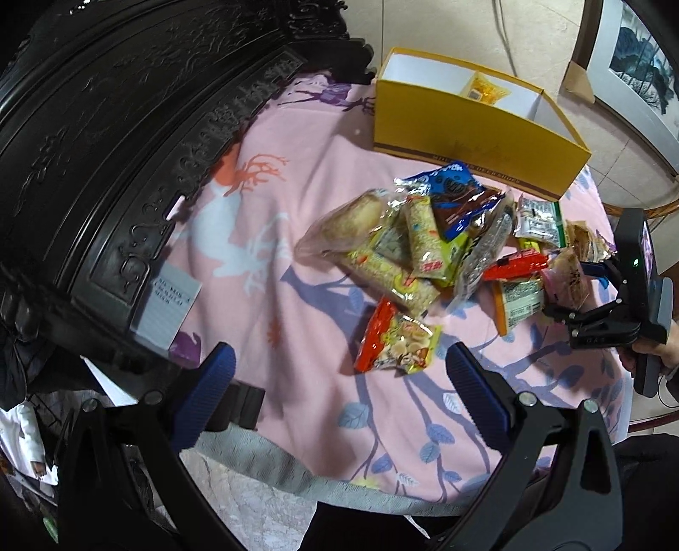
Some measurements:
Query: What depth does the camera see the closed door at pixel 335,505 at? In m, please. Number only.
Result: Not visible.
Query: Locate a yellow box and estimate the distance from the camera (m).
Result: 467,140, 0.294 m
